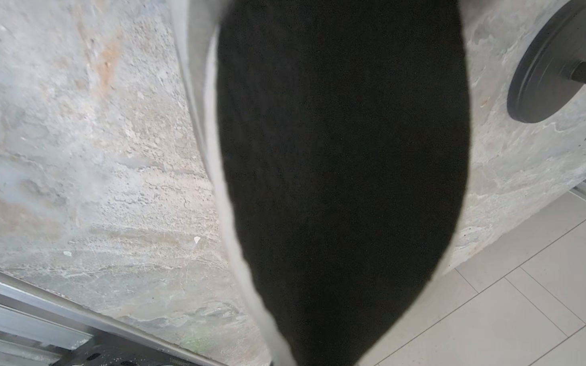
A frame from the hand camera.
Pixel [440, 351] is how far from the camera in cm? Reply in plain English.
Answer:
Estimated at 43.8cm.
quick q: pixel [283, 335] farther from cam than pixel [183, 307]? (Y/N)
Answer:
N.
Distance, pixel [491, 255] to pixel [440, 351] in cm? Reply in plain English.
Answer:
Roughly 19.7cm.
